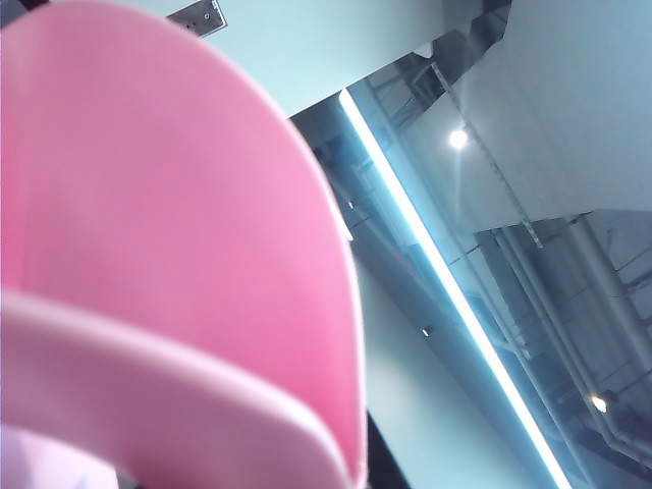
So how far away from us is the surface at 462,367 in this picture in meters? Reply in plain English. That's 4.76 metres.
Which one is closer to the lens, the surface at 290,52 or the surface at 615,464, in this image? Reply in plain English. Going with the surface at 290,52.
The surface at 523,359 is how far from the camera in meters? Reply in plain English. 4.02 metres, roughly.
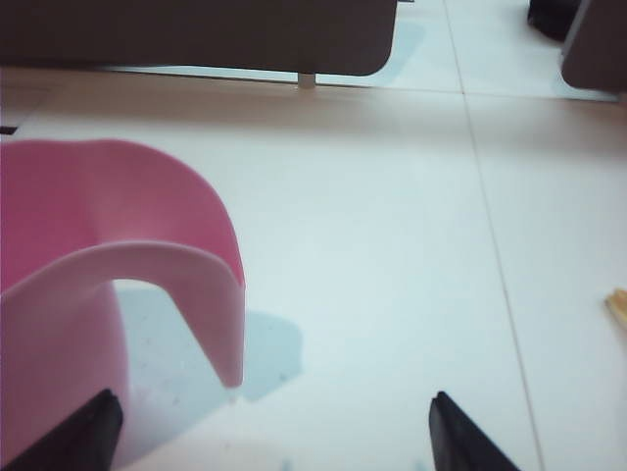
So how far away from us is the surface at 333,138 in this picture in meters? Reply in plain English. That's 0.52 metres.
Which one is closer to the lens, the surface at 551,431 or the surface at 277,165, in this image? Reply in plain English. Going with the surface at 551,431.
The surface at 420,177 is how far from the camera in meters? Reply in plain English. 0.48 metres, roughly.
